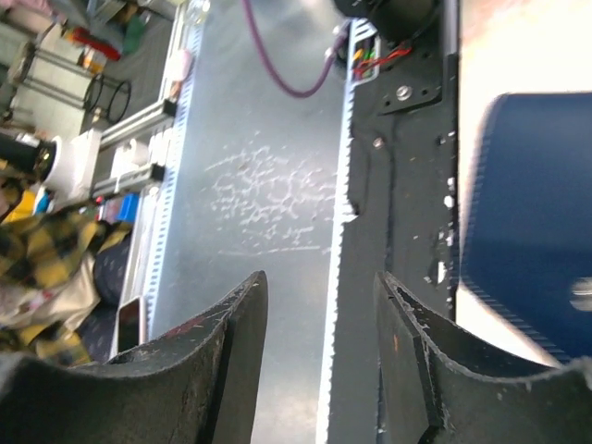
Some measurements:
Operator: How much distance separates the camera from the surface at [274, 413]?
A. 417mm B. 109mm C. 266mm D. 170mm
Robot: A
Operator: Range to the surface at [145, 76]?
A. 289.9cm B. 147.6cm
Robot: A
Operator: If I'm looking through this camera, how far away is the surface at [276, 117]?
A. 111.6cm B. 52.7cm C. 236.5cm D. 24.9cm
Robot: B
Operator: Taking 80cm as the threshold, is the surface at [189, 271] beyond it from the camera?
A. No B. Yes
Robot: A
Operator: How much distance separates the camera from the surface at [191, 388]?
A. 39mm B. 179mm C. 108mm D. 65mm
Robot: D
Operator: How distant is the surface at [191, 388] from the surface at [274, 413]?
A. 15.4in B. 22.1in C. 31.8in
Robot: A
